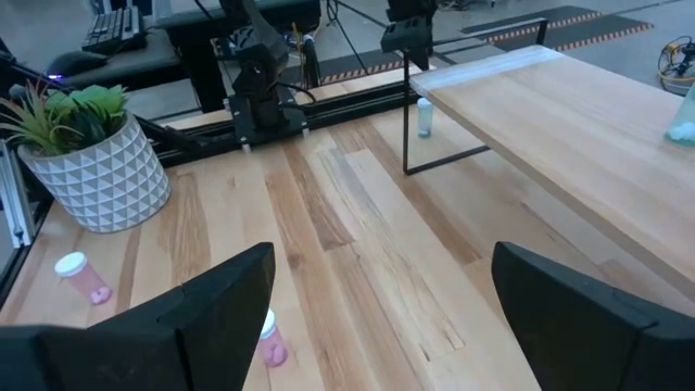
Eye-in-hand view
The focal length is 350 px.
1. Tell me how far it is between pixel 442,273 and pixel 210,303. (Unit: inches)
roughly 13.5in
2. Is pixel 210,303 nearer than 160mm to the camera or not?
yes
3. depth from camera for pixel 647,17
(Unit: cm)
roughly 330.7cm
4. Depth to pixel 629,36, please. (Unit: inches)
roughly 119.8in
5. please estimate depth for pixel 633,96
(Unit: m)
roughly 0.341m
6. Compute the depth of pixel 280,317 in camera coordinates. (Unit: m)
roughly 0.358m
